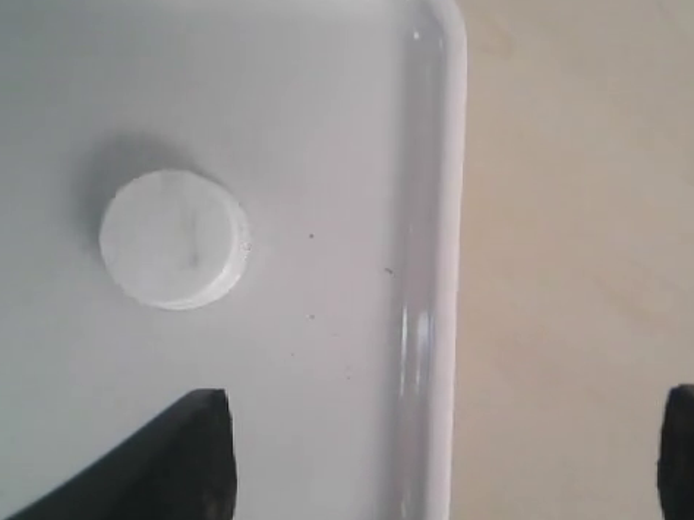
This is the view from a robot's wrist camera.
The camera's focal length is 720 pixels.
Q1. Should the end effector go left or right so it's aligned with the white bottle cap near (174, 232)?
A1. Confirmed: left.

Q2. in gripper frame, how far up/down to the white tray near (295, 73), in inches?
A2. Move 1.7 in up.

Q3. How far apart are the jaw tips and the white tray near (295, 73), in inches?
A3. 5.7 in away.

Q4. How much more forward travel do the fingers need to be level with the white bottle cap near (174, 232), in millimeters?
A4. Estimated 99 mm.

